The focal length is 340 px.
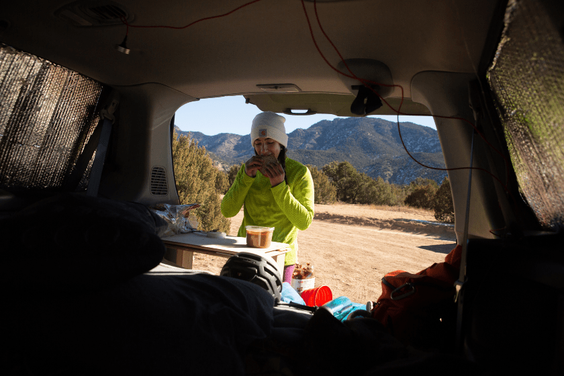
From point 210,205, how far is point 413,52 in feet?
21.0

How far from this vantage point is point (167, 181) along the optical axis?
9.16 ft

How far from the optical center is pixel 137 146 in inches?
103

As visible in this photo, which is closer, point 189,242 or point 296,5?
point 296,5

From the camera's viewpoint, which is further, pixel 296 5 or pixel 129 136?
pixel 129 136

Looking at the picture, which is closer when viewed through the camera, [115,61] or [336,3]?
[336,3]

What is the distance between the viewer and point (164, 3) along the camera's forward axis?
151cm

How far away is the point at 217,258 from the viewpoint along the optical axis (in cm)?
695

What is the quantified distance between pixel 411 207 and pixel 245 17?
1748 centimetres

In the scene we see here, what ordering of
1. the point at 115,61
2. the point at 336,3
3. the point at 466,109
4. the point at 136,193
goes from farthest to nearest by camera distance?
the point at 136,193 > the point at 115,61 > the point at 466,109 > the point at 336,3

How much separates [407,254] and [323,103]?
610cm

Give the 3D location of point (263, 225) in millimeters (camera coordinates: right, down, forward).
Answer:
(-144, 291, 2668)

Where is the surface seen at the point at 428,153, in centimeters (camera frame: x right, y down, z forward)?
(2857, -673, 6662)

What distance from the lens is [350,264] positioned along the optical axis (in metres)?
6.83

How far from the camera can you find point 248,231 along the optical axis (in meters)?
2.13

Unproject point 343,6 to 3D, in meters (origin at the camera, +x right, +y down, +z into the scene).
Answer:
(0.25, -0.75, 1.41)

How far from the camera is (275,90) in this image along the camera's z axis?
2.42 metres

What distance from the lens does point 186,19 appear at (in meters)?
1.63

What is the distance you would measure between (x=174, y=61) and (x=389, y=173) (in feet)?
203

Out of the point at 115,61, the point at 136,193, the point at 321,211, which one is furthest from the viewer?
the point at 321,211

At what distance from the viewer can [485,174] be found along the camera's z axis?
1.63 m

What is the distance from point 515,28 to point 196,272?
1260 mm

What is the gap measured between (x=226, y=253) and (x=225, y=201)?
2.86 ft
